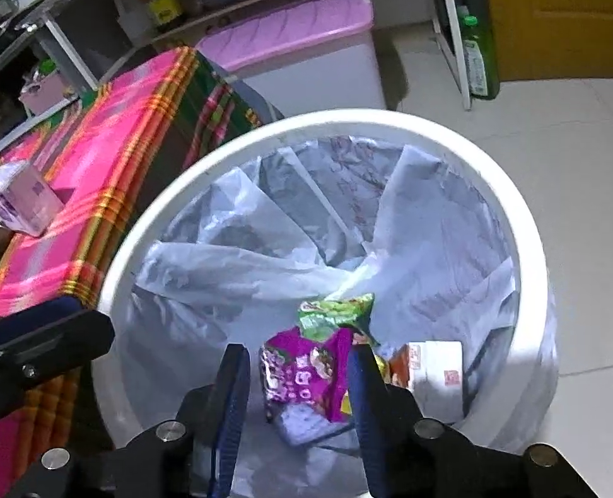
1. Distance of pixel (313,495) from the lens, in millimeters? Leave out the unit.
136
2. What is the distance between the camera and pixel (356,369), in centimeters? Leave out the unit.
10.9
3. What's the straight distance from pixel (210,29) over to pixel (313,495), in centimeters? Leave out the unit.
133.5
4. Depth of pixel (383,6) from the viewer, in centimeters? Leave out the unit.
113.9
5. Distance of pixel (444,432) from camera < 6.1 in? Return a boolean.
true
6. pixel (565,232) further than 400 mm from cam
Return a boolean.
true
